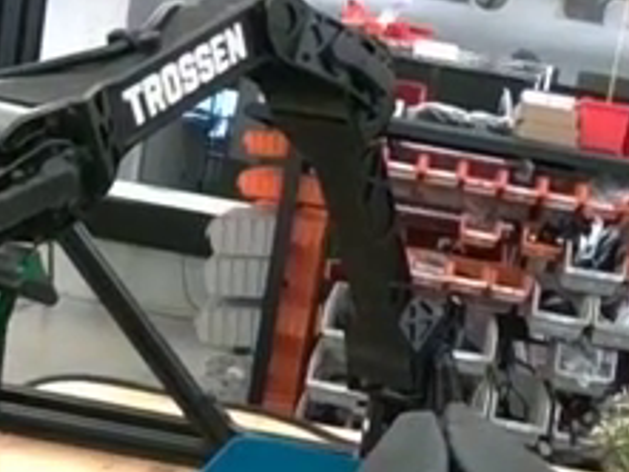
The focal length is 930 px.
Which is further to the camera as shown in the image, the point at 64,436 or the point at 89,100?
the point at 64,436

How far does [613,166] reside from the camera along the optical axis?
220.0 centimetres

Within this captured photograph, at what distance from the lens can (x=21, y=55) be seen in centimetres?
76.0

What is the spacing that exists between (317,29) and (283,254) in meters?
1.951

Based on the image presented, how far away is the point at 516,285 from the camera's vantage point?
2.240 metres

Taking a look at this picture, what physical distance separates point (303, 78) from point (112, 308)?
305 millimetres

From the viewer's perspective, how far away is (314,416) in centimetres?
231.0

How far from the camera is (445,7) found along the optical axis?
4.662 meters

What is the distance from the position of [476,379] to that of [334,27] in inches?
70.98

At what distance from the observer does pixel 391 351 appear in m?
0.711

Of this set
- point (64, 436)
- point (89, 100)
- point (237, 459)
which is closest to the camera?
point (89, 100)

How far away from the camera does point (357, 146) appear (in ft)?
1.975

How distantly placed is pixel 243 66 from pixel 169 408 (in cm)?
44.5

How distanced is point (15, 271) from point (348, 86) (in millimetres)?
258

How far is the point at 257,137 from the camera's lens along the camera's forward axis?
8.873 feet

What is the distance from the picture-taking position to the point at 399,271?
27.01 inches

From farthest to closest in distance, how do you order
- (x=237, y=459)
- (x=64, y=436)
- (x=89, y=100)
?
(x=64, y=436) → (x=237, y=459) → (x=89, y=100)

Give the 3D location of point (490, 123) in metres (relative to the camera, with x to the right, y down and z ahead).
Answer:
(0.445, -0.279, 2.306)

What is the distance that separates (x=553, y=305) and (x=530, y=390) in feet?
0.741

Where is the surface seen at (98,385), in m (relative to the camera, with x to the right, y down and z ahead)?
(-0.213, 0.149, 0.910)

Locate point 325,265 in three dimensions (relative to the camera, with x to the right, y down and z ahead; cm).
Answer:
(3.4, 8.3, 246.4)
